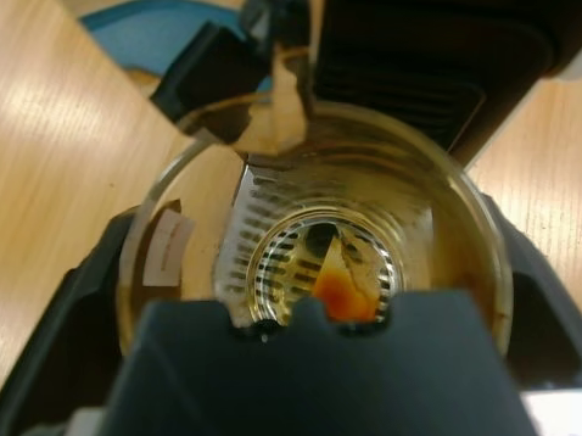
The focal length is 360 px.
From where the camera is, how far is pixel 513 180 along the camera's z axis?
0.173m

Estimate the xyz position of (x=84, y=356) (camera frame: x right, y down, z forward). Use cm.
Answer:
(-4.4, 2.9, 7.8)

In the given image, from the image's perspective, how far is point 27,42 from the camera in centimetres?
24.3

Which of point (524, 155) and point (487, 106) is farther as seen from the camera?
point (524, 155)

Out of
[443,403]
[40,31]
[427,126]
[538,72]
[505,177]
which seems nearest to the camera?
[443,403]

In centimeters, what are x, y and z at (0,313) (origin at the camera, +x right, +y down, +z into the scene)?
(-15.5, 5.1, 19.7)

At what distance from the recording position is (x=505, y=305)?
0.075 m

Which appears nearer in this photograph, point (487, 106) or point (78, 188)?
point (487, 106)

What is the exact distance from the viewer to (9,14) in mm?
253

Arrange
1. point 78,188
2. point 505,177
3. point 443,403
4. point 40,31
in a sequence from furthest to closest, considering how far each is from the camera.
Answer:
point 40,31 → point 78,188 → point 505,177 → point 443,403

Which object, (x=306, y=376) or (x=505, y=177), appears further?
(x=505, y=177)

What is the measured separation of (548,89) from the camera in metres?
0.182

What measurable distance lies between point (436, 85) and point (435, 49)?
0.011m

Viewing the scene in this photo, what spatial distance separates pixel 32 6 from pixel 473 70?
302mm

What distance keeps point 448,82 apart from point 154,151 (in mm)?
174

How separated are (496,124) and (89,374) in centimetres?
10.8

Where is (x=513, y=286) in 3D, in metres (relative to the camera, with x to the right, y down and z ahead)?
(0.049, 0.015, 0.077)

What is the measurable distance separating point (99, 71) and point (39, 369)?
0.212 m

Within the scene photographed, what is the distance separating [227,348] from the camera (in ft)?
0.171

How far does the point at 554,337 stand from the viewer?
0.223 feet

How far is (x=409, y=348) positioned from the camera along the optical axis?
5.0 centimetres

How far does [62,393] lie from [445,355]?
71mm

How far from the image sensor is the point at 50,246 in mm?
202
